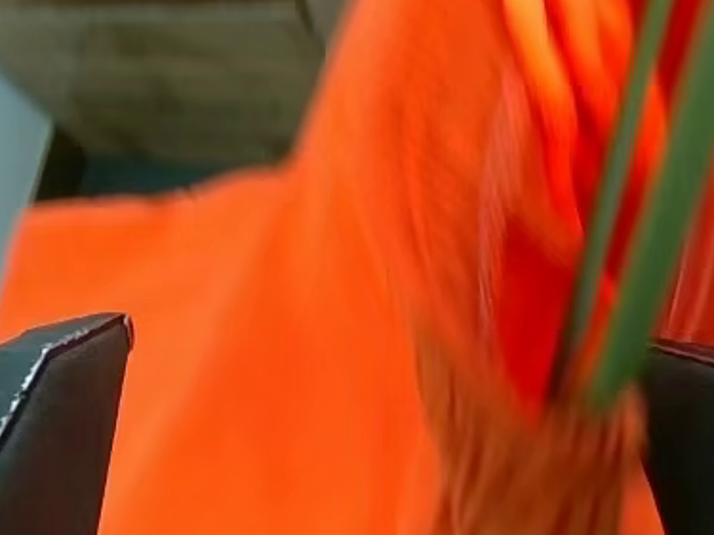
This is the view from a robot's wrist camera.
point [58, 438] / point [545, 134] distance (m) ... 0.063
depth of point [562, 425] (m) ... 0.086
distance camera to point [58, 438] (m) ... 0.073
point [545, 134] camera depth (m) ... 0.089
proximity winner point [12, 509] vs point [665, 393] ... point [12, 509]
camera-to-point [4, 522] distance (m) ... 0.061
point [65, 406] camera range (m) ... 0.075
